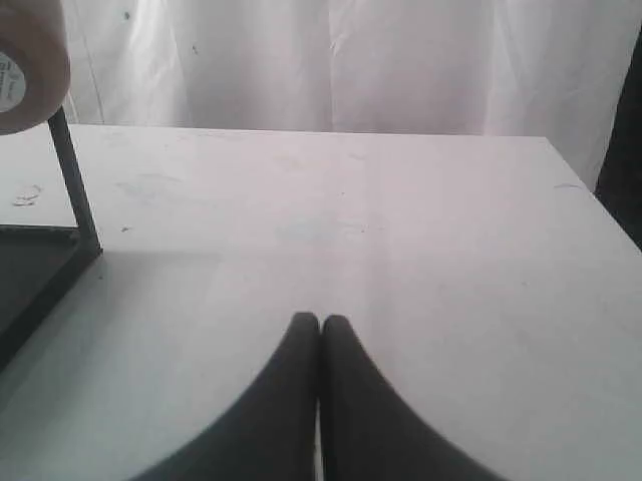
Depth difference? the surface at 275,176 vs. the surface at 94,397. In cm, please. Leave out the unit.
27.9
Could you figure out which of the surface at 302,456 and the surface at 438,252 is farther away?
surface at 438,252
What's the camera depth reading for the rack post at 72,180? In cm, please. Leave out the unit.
42.0
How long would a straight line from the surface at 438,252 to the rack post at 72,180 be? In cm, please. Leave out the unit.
32.5
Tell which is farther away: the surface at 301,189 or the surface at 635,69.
surface at 635,69
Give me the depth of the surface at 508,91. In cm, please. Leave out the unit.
75.9
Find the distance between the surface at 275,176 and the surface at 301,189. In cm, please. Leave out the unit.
4.8
